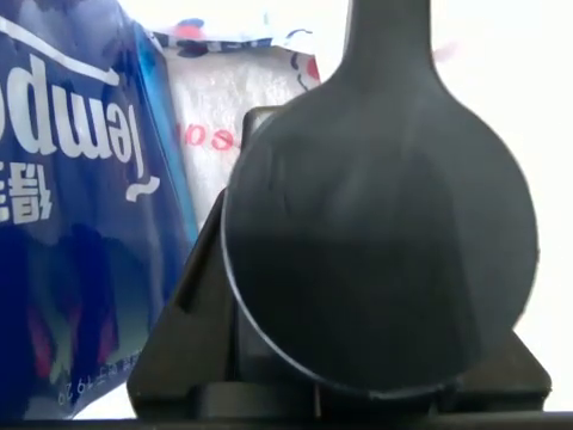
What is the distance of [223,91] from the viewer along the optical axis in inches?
8.00

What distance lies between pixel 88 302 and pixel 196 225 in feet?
0.333

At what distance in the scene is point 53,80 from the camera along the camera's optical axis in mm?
95

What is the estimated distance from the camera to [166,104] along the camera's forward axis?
7.25 inches

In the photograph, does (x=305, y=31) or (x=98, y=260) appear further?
(x=305, y=31)

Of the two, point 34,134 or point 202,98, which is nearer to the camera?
point 34,134

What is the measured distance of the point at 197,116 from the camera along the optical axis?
0.202 m

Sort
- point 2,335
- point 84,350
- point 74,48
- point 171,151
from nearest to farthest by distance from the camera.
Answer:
point 2,335 → point 84,350 → point 74,48 → point 171,151

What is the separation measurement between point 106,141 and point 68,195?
29 mm

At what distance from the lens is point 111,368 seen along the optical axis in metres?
0.096

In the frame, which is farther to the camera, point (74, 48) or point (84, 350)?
point (74, 48)

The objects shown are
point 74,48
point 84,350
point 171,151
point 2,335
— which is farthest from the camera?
point 171,151

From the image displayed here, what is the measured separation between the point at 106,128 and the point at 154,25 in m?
0.092

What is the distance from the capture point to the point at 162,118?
17.2 centimetres

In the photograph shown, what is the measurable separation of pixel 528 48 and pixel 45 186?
18.1cm

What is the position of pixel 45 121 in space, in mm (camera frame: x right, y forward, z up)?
(-57, 88, 22)

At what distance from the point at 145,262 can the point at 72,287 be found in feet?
0.125

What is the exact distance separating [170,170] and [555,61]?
16.6 centimetres

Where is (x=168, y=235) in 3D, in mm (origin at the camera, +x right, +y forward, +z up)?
(-46, 149, -8)

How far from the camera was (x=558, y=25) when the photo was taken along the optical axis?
161 mm

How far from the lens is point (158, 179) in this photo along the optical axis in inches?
5.88

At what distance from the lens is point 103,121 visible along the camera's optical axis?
115mm

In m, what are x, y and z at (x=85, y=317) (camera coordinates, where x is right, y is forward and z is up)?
(-0.047, 0.089, -0.024)
